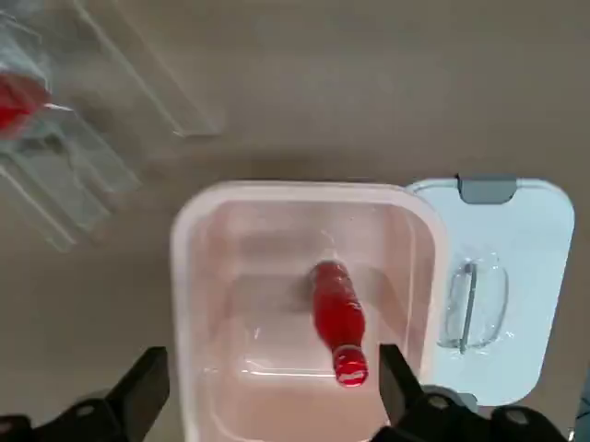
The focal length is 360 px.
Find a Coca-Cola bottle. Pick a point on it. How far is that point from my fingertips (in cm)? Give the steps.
Where the fingertips would meet: pixel (276, 347), depth ≈ 15.6 cm
Coca-Cola bottle: pixel (338, 308), depth ≈ 35.4 cm
Ahead = object depth - fingertip depth = 35.4 - 15.6 = 19.8 cm
Right of the fingertips ≈ 5.1 cm
Down from the fingertips ≈ 3.1 cm
Distance = √(ahead² + right² + down²) = √(19.8² + 5.1² + 3.1²) = 20.7 cm
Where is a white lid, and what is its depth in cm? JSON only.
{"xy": [493, 369], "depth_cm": 49.2}
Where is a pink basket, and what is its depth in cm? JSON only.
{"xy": [198, 305], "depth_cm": 34.4}
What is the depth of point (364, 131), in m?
0.413
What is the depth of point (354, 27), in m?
0.383
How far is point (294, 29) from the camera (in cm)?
38.4
